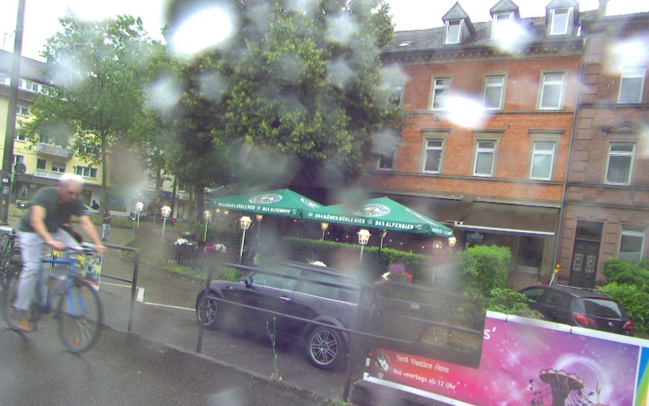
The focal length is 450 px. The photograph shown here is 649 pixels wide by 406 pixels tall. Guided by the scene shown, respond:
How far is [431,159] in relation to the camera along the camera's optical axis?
31.5m

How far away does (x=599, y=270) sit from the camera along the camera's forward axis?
21.4 metres

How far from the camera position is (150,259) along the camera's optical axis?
686 inches

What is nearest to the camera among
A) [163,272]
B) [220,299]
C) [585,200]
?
[220,299]

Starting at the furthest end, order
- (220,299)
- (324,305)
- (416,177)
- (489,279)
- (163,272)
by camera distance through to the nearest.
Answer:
(416,177) → (489,279) → (163,272) → (220,299) → (324,305)

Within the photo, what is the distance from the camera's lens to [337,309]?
643 centimetres

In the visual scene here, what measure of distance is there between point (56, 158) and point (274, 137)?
45.8 m

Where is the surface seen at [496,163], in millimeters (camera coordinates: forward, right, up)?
(24150, 9049, 1980)

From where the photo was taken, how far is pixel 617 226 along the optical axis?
69.6 ft

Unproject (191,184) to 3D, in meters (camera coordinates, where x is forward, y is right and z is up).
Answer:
(21.98, -6.46, 0.85)

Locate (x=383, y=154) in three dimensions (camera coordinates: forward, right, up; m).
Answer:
(24.59, 3.18, 2.45)

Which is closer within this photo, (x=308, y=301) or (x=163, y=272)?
(x=308, y=301)

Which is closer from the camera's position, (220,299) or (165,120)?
(220,299)

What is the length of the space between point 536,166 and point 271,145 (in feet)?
45.2

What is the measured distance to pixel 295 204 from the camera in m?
15.5

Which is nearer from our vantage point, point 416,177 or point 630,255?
point 630,255

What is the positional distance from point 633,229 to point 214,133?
1981cm

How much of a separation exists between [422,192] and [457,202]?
2.12 metres

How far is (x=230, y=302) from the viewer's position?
298 inches

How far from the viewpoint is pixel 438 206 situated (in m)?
24.5

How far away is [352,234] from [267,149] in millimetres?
10768

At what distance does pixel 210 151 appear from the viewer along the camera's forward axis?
21.7 m

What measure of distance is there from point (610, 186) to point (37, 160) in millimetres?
55708
